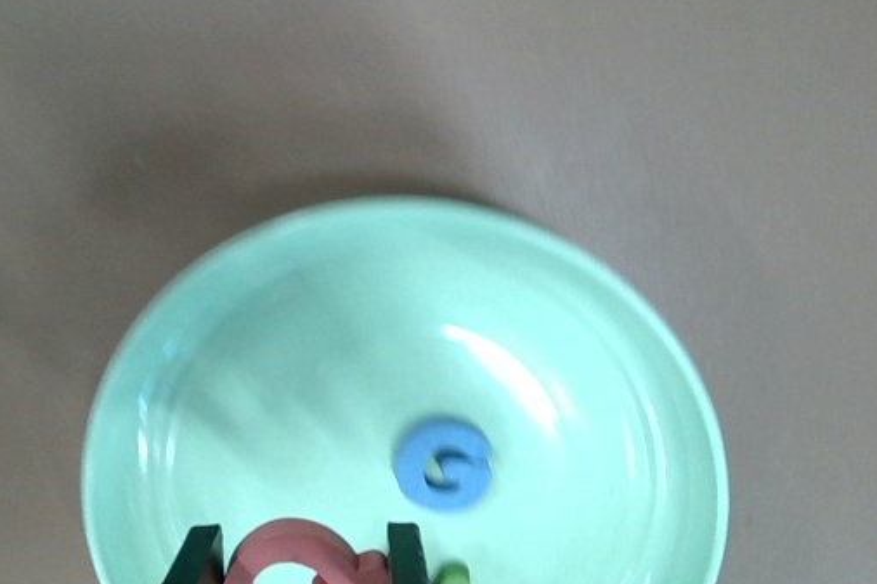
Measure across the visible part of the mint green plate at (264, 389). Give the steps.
Physical size ≈ 18.2 cm
Edge pixels: (105, 375), (724, 458)
Size in pixels = √((724 - 105)² + (458 - 375)²) = 625 px
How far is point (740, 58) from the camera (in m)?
0.191
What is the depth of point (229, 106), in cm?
20.4
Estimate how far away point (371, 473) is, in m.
0.222
